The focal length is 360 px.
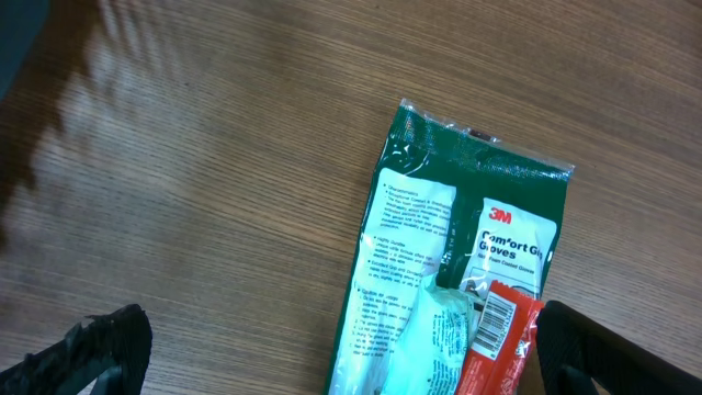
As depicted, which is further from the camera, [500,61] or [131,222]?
[500,61]

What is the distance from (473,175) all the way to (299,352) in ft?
0.523

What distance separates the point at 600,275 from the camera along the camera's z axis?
0.849 feet

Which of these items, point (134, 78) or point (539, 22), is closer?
point (134, 78)

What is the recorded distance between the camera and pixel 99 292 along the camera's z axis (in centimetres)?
20.6

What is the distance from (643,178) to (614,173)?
0.084 ft

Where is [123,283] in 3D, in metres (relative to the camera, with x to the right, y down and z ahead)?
(-0.135, 0.051, 0.208)

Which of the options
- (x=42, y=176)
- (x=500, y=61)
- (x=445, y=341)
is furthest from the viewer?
(x=500, y=61)

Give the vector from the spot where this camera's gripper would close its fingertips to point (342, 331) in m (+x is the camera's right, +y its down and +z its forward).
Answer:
(-0.005, 0.045, 0.115)

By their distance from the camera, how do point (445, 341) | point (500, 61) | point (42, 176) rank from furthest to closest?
1. point (500, 61)
2. point (42, 176)
3. point (445, 341)

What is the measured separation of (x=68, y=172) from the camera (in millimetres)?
210

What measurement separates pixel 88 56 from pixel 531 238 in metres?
0.306

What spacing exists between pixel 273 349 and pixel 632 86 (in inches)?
13.08

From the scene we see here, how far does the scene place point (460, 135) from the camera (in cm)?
24.2

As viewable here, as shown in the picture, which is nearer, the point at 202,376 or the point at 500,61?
the point at 202,376

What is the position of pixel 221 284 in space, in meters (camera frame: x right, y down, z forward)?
(-0.080, 0.053, 0.217)

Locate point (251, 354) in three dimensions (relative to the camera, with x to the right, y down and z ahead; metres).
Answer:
(-0.061, 0.096, 0.216)

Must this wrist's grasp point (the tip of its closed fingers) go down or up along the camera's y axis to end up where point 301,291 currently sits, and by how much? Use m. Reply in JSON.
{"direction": "down", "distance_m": 0.025}

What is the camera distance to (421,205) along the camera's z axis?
0.744 ft

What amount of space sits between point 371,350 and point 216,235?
0.117 meters

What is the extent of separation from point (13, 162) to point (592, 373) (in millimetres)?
286

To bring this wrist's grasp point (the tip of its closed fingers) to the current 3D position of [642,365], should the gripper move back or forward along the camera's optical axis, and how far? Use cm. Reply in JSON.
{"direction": "back", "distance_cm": 3.4}

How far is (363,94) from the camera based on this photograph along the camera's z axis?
245mm

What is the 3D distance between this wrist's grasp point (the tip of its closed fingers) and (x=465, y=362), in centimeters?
12.2

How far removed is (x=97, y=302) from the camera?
0.205m

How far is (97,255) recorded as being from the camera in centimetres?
20.8

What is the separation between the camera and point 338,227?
232mm
